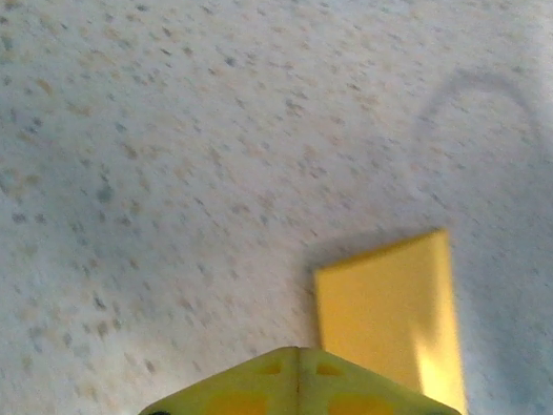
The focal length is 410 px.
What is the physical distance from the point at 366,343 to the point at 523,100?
19.6 cm

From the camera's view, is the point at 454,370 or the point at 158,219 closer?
the point at 158,219

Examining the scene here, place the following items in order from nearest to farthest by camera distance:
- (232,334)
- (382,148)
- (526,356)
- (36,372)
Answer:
1. (36,372)
2. (232,334)
3. (382,148)
4. (526,356)

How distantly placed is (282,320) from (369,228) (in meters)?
0.06

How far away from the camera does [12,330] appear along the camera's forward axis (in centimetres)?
10.8

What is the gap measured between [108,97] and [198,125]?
1.11 inches

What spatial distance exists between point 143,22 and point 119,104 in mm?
28

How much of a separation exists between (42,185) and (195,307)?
0.06m

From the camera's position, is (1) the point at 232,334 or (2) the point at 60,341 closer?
(2) the point at 60,341

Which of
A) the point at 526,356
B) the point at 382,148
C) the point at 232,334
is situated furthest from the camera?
the point at 526,356

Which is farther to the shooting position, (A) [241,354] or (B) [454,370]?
(B) [454,370]

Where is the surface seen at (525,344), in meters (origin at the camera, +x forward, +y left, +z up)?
(0.246, -0.156, -0.086)

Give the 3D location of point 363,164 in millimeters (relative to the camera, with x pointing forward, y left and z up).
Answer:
(178, -38, 19)

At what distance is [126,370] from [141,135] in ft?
0.23

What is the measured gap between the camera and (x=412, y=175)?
0.20 metres

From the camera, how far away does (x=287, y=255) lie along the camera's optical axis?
15.5cm

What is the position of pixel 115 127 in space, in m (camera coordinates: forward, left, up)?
(0.124, 0.048, 0.024)

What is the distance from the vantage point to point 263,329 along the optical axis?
5.81 inches

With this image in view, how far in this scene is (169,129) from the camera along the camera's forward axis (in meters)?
0.13

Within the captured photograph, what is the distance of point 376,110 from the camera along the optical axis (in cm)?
18.4

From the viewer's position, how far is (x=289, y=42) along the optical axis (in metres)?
0.16

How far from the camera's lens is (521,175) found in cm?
25.2

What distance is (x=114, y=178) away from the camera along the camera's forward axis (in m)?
0.12
